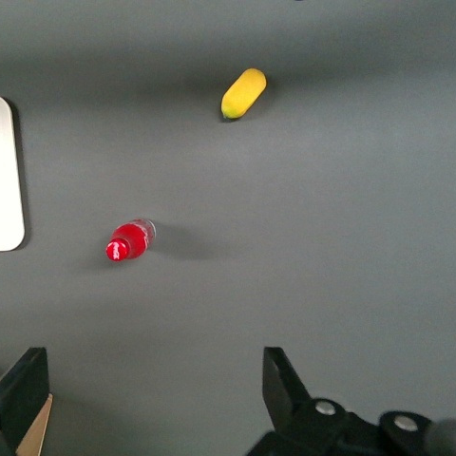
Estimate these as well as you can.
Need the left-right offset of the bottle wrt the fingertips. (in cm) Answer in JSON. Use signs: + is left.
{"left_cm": 5}
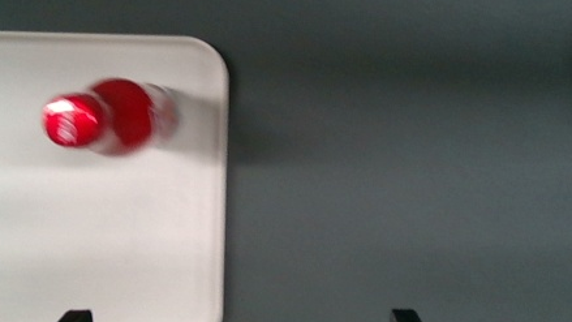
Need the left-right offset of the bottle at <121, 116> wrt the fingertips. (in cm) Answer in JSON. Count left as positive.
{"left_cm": 7}
